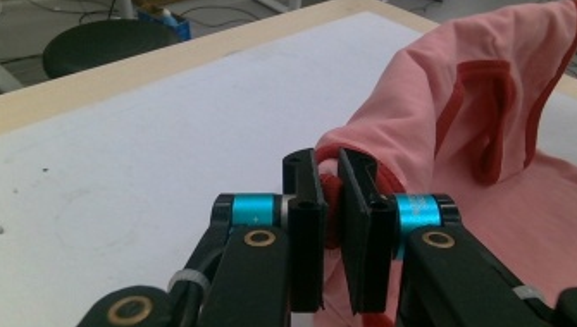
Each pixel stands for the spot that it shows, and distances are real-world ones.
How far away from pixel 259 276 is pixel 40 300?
7.46 inches

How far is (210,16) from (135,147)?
2009mm

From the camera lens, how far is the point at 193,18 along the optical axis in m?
2.051

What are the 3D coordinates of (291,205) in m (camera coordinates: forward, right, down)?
(0.085, 0.001, 0.010)

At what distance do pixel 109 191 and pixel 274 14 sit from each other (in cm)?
214.0

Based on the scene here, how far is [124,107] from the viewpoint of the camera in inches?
12.78

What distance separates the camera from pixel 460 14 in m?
2.494

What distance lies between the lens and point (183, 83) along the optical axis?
36.1 cm

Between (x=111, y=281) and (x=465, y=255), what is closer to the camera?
(x=465, y=255)

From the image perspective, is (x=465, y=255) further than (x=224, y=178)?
No

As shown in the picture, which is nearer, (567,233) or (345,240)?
(345,240)

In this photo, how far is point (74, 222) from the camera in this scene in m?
0.232

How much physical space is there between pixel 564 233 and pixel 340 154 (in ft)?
0.804

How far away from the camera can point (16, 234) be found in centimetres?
22.2

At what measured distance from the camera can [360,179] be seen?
0.094m

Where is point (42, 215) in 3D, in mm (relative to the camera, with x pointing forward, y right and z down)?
(234, -154, 33)

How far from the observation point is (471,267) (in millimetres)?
63
